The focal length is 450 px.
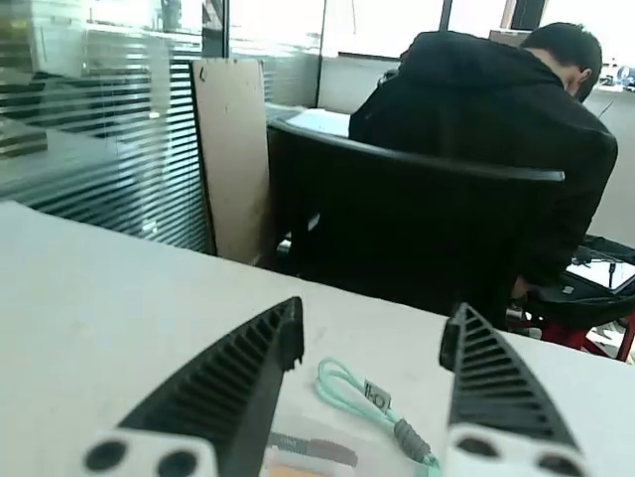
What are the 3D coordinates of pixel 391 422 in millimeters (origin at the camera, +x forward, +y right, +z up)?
(403, 58, -165)

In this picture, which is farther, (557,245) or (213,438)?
(557,245)

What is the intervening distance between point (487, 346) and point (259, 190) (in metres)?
1.464

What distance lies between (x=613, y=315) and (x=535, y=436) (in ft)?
4.612

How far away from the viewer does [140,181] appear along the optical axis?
1113 millimetres

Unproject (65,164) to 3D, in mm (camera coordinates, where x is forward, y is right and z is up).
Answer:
(909, -528, 151)

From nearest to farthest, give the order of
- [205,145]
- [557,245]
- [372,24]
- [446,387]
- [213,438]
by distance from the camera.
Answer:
[213,438] < [446,387] < [557,245] < [205,145] < [372,24]

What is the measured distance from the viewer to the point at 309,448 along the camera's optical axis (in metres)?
0.371

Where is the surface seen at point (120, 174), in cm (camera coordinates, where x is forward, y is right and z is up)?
(105.0, -48.3, 15.1)

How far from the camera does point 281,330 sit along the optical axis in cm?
11.9

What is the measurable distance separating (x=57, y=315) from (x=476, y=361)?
0.519 metres

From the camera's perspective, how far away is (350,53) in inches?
83.16

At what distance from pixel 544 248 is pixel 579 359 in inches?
15.50

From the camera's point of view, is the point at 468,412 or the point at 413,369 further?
the point at 413,369

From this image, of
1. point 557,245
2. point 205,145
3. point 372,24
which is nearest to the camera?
point 557,245

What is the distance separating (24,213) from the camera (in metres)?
0.730

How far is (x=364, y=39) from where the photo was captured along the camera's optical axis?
2.080m

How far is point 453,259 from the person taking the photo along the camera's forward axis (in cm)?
76.0

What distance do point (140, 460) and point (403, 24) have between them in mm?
2219

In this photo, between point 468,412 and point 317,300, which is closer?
point 468,412

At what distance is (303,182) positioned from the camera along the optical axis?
775 millimetres

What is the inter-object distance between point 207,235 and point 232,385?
4.123ft

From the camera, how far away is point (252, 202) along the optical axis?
4.914 feet
